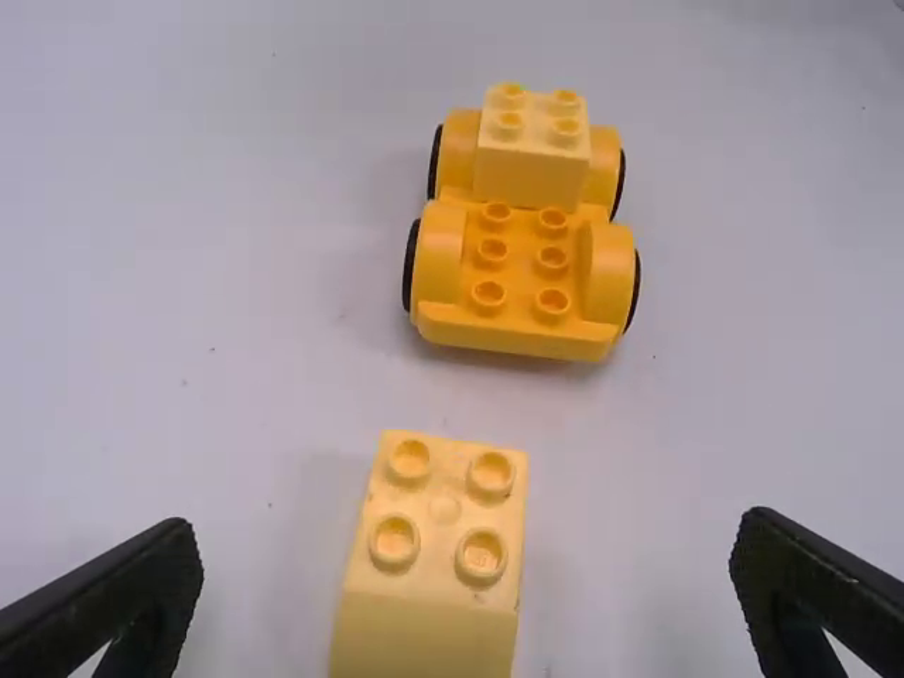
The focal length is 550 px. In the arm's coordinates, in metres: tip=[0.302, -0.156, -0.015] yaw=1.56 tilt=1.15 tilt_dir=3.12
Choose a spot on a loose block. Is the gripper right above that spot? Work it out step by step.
Loose block: pixel (431, 609)
Spot straight below the gripper: (466, 551)
Gap right in the picture: about -0.006 m
Gap up in the picture: about -0.009 m
Picture right, in the arm's axes = (cos(yaw), sin(yaw)) = (cos(1.56), sin(1.56)) = (0.011, 1.000)
Picture up, in the arm's axes = (-sin(yaw), cos(yaw)) = (-1.000, 0.011)
Move = gap right * picture right + gap up * picture up = -0.006 * (0.011, 1.000) + (-0.009) * (-1.000, 0.011) = (0.009, -0.006) m
Target = tip + move = (0.302, -0.156) + (0.009, -0.006) = (0.311, -0.162) m
Length of the move = sqrt(0.009^2 + (-0.006)^2) = 0.011 m
Lined up (within 0.02 m)? 0.011 < 0.02, so yes
